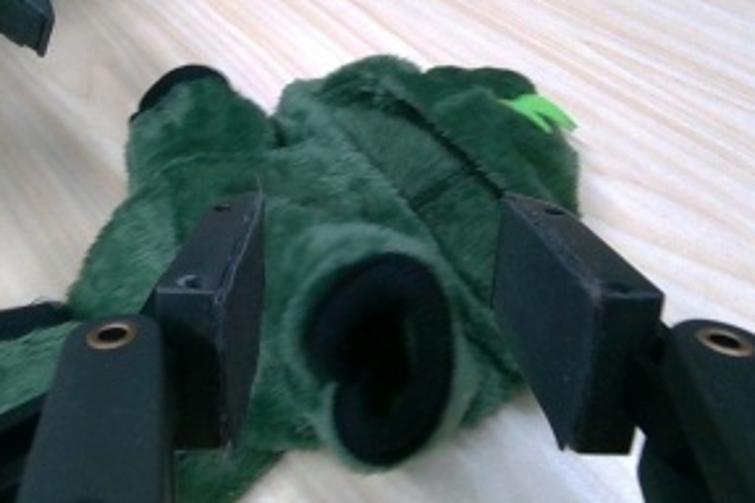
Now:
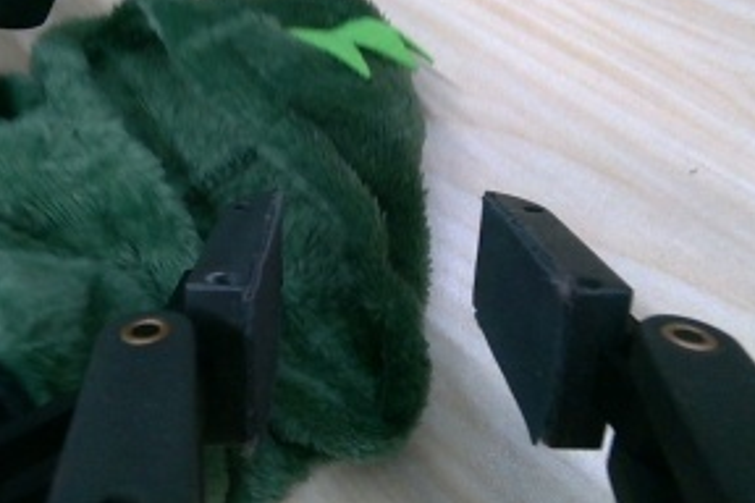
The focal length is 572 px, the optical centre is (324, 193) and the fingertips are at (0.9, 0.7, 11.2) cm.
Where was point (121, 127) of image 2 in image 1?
[370, 155]
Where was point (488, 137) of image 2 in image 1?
[613, 183]
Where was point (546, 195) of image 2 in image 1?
[662, 227]
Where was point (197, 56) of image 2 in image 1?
[450, 112]
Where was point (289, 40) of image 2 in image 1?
[502, 105]
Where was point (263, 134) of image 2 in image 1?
[494, 164]
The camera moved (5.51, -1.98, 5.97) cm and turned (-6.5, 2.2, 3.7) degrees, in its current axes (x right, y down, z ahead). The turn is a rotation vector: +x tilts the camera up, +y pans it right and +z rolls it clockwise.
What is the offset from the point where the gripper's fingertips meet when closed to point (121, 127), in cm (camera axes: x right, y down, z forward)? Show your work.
Match in image 1: (370, 155)
Lens distortion: small
With the camera's turn undone = (370, 155) rotated by (6.5, -2.2, -3.7) degrees = (344, 87)
Parallax in x = 344 - 121 = 223 px
Pixels from centre = 344 - 324 = 20 px
Depth = (focal length · move right - pixels from centre · move ahead) / parallax = (572 · 5.51 - 20 · 5.97) / 223 = (3151.72 - 119.4) / 223 = 3032.32 / 223 = 13.6 cm
Right of the camera = (x - centre x) · depth / focal length = (121 - 324) · 13.6 / 572 = -4.8 cm
Down from the camera = (y - centre y) · depth / focal length = (127 - 193) · 13.6 / 572 = -1.6 cm
Offset = (right, down, depth) - fingertips = (-4.8, -1.6, 13.6) - (0.9, 0.7, 11.2) = (-5.7, -2.3, 2.4) cm
Would closing now pinch that exact spot? no
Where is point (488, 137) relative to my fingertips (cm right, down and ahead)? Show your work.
Match in image 1: (613, 183)
Lens distortion: small
With the camera's turn undone = (613, 183) rotated by (6.5, -2.2, -3.7) degrees = (585, 101)
Parallax in x = 585 - 488 = 97 px
Pixels from centre = 585 - 324 = 261 px
Depth = (focal length · move right - pixels from centre · move ahead) / parallax = (572 · 5.51 - 261 · 5.97) / 97 = (3151.72 - 1558.17) / 97 = 1593.55 / 97 = 16.4 cm
Right of the camera = (x - centre x) · depth / focal length = (488 - 324) · 16.4 / 572 = 4.7 cm
Down from the camera = (y - centre y) · depth / focal length = (137 - 193) · 16.4 / 572 = -1.6 cm
Offset = (right, down, depth) - fingertips = (4.7, -1.6, 16.4) - (0.9, 0.7, 11.2) = (3.8, -2.3, 5.2) cm
Would closing now pinch that exact spot? no
